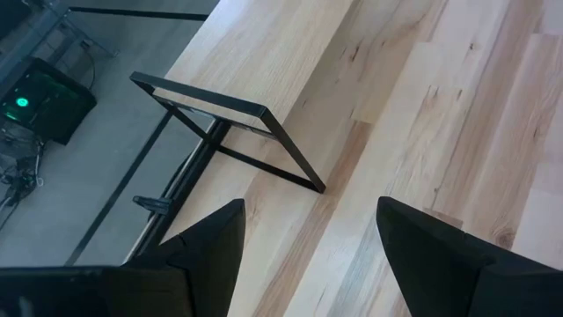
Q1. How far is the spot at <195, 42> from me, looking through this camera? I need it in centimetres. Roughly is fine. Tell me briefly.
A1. I'd say 36cm.

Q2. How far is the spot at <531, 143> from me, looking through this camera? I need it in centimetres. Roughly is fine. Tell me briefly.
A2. I'd say 31cm.

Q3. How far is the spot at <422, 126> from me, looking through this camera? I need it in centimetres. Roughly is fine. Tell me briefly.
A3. I'd say 36cm.

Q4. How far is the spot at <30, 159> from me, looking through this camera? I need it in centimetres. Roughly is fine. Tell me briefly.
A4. I'd say 241cm.

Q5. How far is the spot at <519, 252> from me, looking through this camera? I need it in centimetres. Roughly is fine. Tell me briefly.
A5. I'd say 27cm.

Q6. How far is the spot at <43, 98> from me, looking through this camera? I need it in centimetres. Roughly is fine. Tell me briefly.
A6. I'd say 221cm.

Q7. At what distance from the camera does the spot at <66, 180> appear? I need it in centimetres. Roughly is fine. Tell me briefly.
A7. Its depth is about 216cm.

